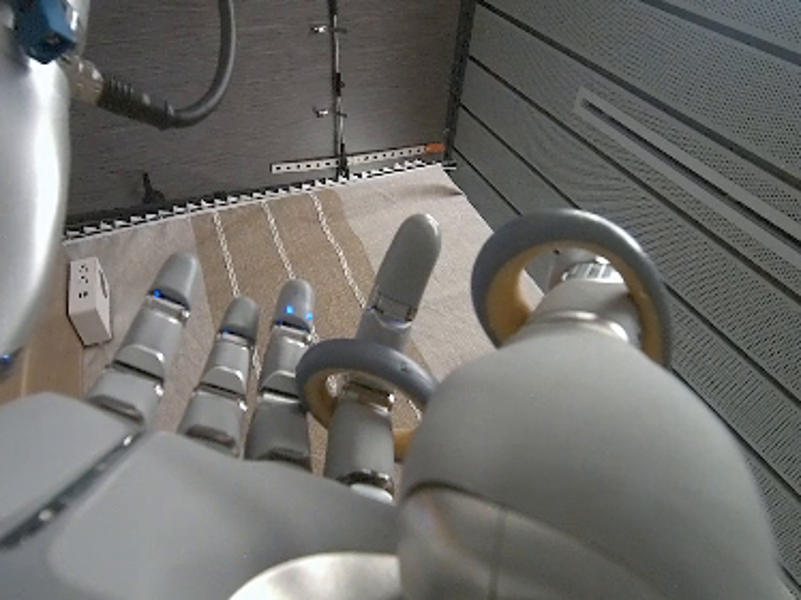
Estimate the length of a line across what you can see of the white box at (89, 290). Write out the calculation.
Physical size ≈ 15.7 cm
Edge pixels: (89, 258), (89, 343)
Size in the image = 343 - 258 = 85 px
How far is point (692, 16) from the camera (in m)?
1.236
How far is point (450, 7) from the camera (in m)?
2.054
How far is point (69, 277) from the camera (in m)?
0.833
